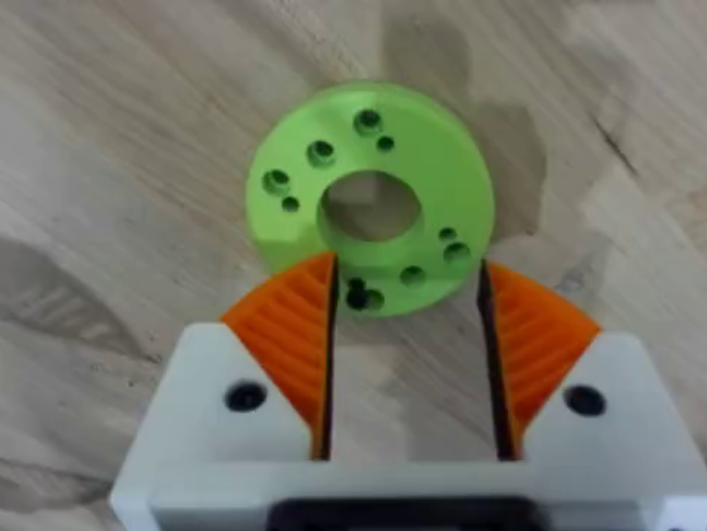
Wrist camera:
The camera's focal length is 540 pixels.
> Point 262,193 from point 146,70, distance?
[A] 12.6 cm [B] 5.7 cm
B
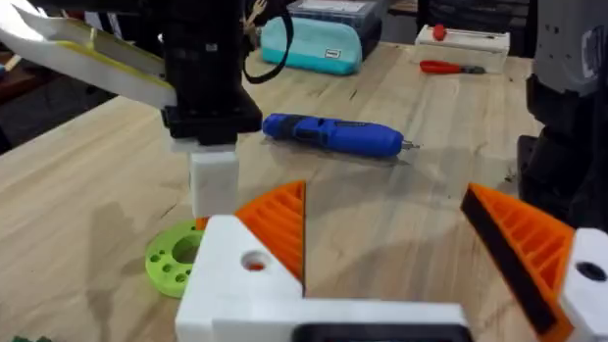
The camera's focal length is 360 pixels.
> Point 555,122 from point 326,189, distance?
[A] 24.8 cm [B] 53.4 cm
A
